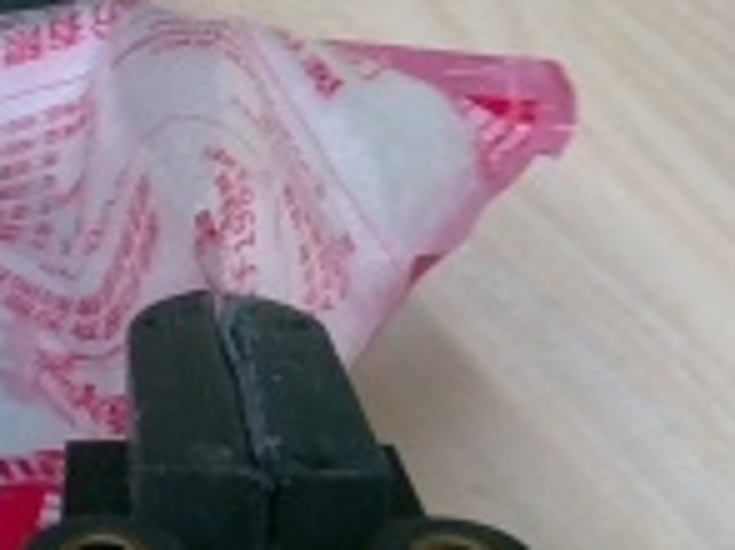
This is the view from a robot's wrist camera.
(1) Which object has the greater depth, pixel (312,407) or pixel (722,77)?
Solution: pixel (722,77)
(2) Please tell me the depth of pixel (547,272) as seen from the camera. Spell it out.
Solution: twenty-eight centimetres
(3) Distance of pixel (712,92) from the lens? Spell it out.
Solution: thirty-one centimetres
(4) How far is pixel (477,7) from me, looking through this camera? Spell it out.
Solution: thirty-two centimetres
(5) How far does pixel (712,112) lie from the point of view of this shot? Spell it out.
Solution: thirty-one centimetres
(6) Compute the depth of pixel (702,287) in camera coordinates. Spell it out.
Solution: twenty-eight centimetres
